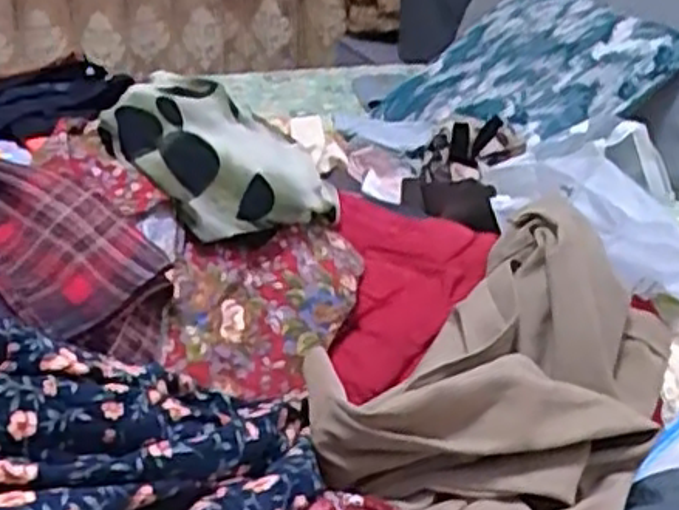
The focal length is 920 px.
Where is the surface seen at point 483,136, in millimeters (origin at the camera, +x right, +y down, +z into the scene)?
(189, -155, 1223)

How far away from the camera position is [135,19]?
7.214 feet

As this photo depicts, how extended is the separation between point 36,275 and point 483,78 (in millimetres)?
1007

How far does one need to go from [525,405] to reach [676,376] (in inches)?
8.76

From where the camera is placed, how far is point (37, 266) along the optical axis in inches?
25.29

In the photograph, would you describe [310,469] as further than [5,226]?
No

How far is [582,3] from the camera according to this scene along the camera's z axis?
1.47 m

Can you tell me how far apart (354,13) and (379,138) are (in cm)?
124.4

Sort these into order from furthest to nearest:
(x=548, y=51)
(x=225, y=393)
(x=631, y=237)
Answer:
(x=548, y=51) → (x=631, y=237) → (x=225, y=393)

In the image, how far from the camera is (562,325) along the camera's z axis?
2.312 feet

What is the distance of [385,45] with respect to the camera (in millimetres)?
2409

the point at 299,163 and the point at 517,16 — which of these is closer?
the point at 299,163

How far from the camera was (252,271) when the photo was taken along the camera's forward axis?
0.72 meters

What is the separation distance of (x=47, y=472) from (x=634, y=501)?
0.40 m

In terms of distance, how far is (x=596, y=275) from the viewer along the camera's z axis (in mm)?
708

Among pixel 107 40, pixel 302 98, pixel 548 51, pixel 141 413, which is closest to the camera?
pixel 141 413

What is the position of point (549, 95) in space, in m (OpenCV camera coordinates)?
(0.310, -0.236, 1.378)

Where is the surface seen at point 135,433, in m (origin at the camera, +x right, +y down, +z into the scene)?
(-0.123, 0.107, 0.550)

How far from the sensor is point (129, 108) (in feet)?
2.45

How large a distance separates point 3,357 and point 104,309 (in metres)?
0.10

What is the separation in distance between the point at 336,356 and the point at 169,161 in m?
0.20

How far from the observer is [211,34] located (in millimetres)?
2159
